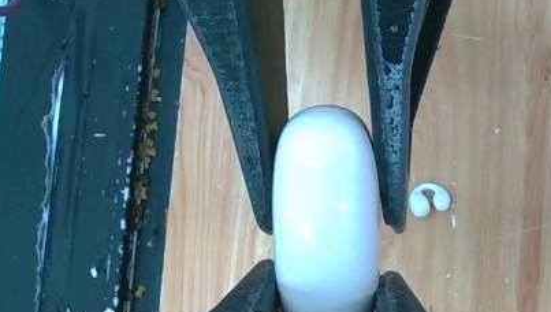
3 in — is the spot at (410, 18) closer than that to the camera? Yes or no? No
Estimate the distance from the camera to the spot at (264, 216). 5.4 in
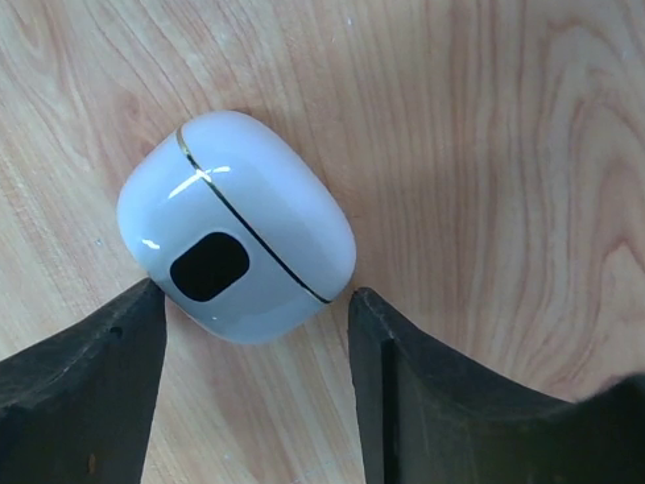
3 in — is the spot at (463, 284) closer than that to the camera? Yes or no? No
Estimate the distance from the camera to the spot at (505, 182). 5.6 in
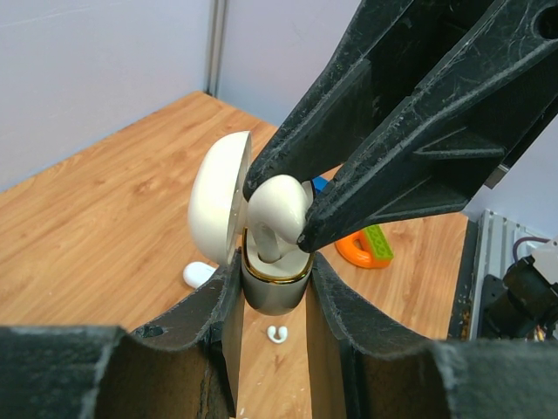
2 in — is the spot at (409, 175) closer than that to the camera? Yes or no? No
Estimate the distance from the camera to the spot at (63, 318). 18.3 in
